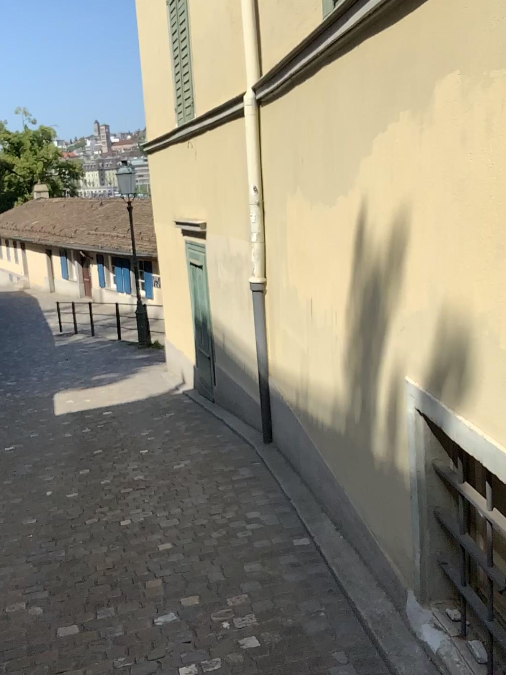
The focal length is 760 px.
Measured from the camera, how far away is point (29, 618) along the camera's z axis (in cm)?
355

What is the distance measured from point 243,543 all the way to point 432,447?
5.89 feet

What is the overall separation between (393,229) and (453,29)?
0.82 metres

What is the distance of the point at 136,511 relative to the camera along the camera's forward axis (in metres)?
4.94

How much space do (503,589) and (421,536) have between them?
0.51 meters

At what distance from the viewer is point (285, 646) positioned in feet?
9.68

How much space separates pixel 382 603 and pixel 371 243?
146 centimetres

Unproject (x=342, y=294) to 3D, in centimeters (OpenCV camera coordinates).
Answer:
(42, -21, 358)

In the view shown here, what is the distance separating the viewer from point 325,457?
4.31 meters

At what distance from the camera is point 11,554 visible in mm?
4444

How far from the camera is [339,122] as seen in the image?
11.6 feet

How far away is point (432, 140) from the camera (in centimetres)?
236

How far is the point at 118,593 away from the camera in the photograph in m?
3.69

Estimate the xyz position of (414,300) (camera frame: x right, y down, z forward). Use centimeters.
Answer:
(55, -13, 261)

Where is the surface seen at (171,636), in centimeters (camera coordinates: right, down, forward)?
(-33, 123, 317)

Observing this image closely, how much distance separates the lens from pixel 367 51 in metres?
3.02
